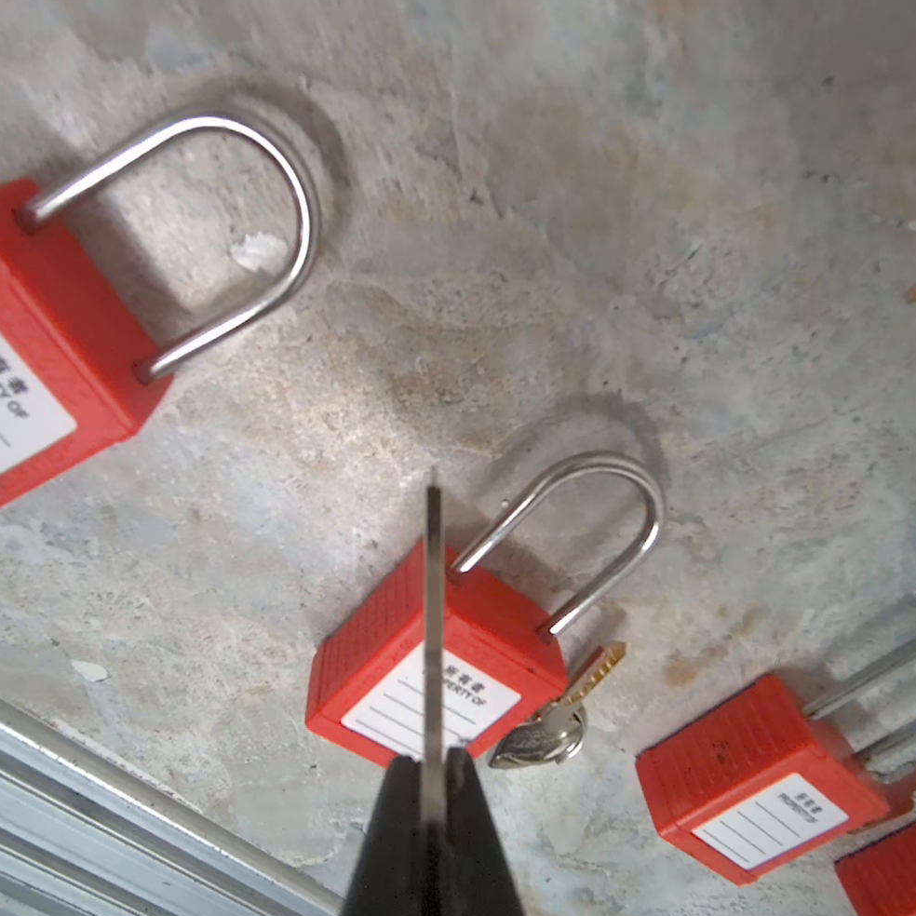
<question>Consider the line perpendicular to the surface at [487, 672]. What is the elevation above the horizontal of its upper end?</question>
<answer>89 deg</answer>
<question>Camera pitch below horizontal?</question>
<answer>57 deg</answer>
